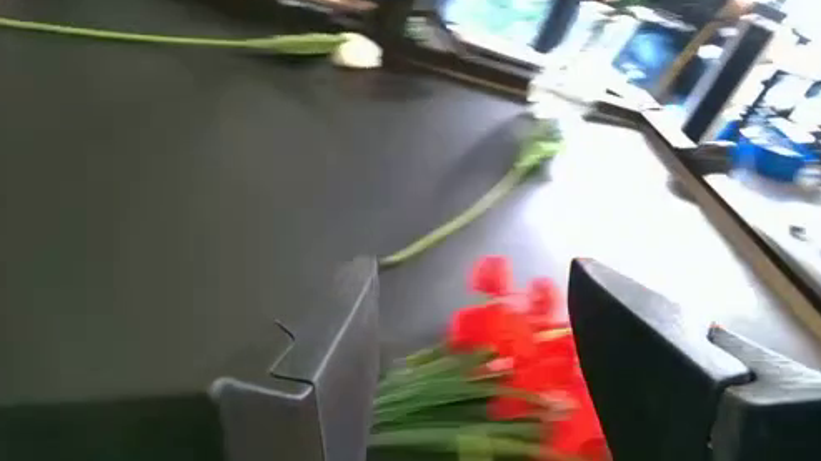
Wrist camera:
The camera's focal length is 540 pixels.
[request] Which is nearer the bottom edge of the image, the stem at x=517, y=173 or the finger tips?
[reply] the finger tips
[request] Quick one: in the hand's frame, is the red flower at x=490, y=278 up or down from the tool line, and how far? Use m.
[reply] 0.101 m down
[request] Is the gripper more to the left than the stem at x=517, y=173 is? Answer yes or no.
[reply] yes
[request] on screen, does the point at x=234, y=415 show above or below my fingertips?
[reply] below
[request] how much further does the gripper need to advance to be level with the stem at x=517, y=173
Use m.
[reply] 0.368 m
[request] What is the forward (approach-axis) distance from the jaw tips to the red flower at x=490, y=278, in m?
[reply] 0.177 m
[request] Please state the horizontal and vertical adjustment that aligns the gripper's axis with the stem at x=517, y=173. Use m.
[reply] 0.053 m right; 0.104 m down
